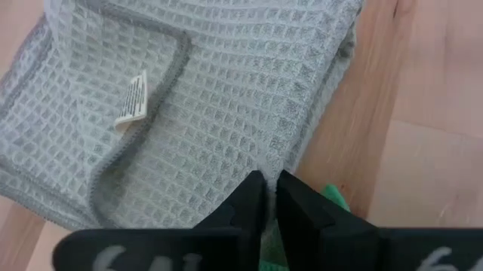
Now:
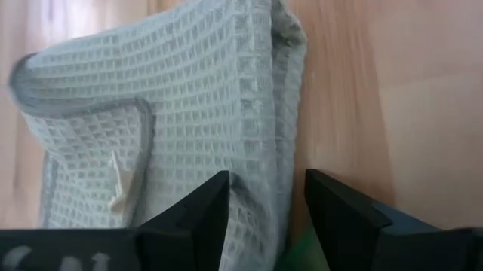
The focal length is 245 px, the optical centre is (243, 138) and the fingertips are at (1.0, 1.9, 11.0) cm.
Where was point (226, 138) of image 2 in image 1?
[254, 106]
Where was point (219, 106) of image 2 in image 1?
[254, 74]
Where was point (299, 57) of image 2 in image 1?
[343, 68]
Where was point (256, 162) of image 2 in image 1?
[283, 140]
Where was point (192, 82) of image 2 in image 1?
[238, 41]
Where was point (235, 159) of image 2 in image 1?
[257, 128]
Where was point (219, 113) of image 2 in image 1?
[254, 80]
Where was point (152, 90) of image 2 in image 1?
[195, 32]
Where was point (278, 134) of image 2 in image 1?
[306, 122]
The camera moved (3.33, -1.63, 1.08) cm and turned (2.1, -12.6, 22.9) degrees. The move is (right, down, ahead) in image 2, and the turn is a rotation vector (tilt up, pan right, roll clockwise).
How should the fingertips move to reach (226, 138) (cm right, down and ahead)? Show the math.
Match in image 1: (254, 106)
Lens distortion: small
With the camera's turn undone = (254, 106) rotated by (-2.1, 12.6, -22.9) degrees = (296, 101)
Shift in x = 296 - 226 = 70 px
Pixels from centre = 296 - 243 = 53 px
Depth = (focal length × move right - pixels from centre × move ahead) / shift = (245 × 3.33 - 53 × 1.08) / 70 = (815.85 - 57.24) / 70 = 758.61 / 70 = 10.8 cm
Right of the camera = (x - centre x) × depth / focal length = (226 - 243) × 10.8 / 245 = -0.7 cm
Down from the camera = (y - centre y) × depth / focal length = (138 - 138) × 10.8 / 245 = 0.0 cm
Offset = (right, down, depth) - fingertips = (-0.7, 0.0, 10.8) - (1.0, 1.9, 11.0) = (-1.7, -1.9, -0.2) cm
Is that point where the fingertips would close? no
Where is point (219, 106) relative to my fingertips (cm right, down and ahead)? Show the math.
Match in image 1: (254, 74)
Lens distortion: small
With the camera's turn undone = (254, 74) rotated by (-2.1, 12.6, -22.9) degrees = (283, 72)
Shift in x = 283 - 219 = 64 px
Pixels from centre = 283 - 243 = 40 px
Depth = (focal length × move right - pixels from centre × move ahead) / shift = (245 × 3.33 - 40 × 1.08) / 64 = (815.85 - 43.2) / 64 = 772.65 / 64 = 12.1 cm
Right of the camera = (x - centre x) × depth / focal length = (219 - 243) × 12.1 / 245 = -1.2 cm
Down from the camera = (y - centre y) × depth / focal length = (106 - 138) × 12.1 / 245 = -1.6 cm
Offset = (right, down, depth) - fingertips = (-1.2, -1.6, 12.1) - (1.0, 1.9, 11.0) = (-2.2, -3.5, 1.1) cm
Is that point where the fingertips would close? no
